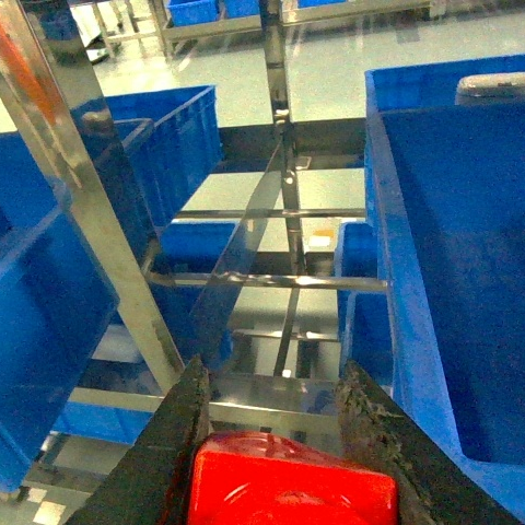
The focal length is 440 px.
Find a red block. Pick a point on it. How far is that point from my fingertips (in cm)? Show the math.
Where the fingertips would meet: at (271, 371), depth ≈ 10.1 cm
Red block: at (290, 483), depth ≈ 6.8 cm
Forward = object depth - fingertip depth = 6.8 - 10.1 = -3.3 cm
Right of the fingertips ≈ 0.0 cm
Down from the fingertips ≈ 1.0 cm
Distance = sqrt(forward^2 + right^2 + down^2) = sqrt((-3.3)^2 + 0.0^2 + 1.0^2) = 3.4 cm
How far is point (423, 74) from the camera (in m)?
0.853
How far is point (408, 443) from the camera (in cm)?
7.0
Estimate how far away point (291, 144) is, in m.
0.990
